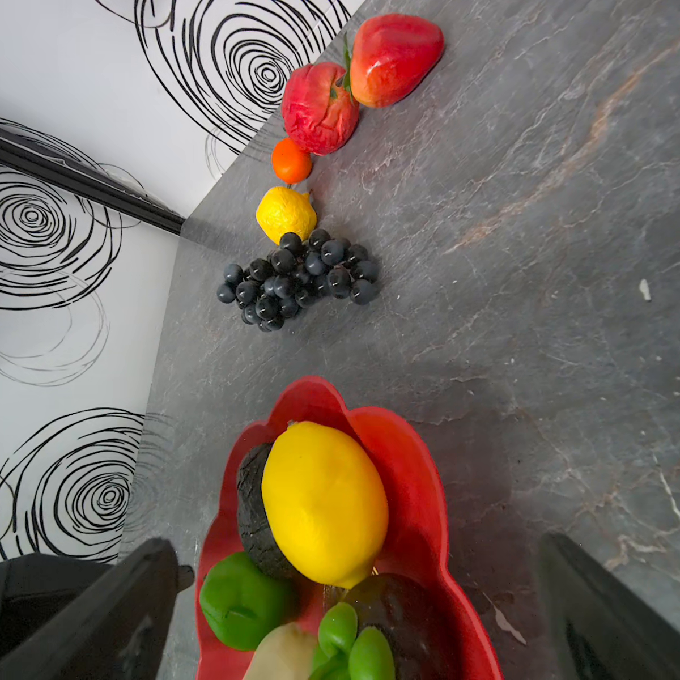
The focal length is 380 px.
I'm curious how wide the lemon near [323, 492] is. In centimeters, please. 7.4 cm, roughly.
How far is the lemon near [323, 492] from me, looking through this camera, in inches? Roughly 8.0 in from the viewpoint.
